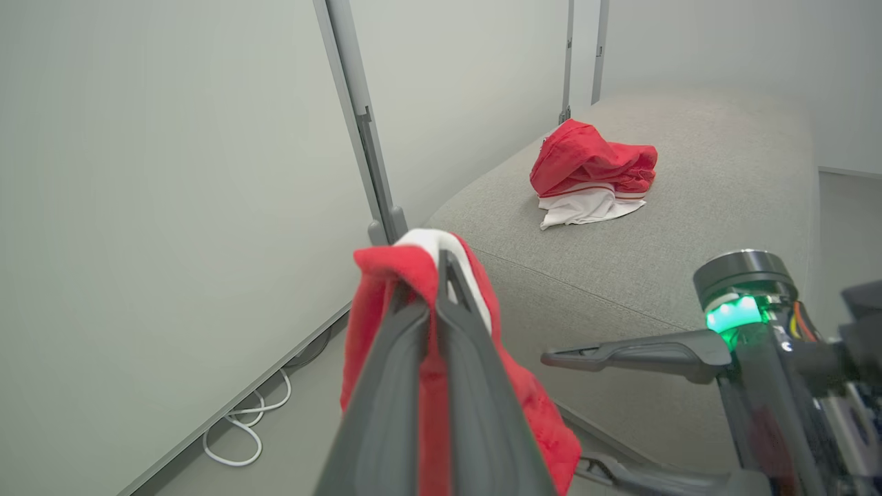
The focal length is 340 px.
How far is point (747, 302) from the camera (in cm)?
16.3
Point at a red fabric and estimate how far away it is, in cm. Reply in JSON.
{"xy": [580, 159], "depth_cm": 42.7}
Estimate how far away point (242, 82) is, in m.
0.53
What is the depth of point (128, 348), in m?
0.49
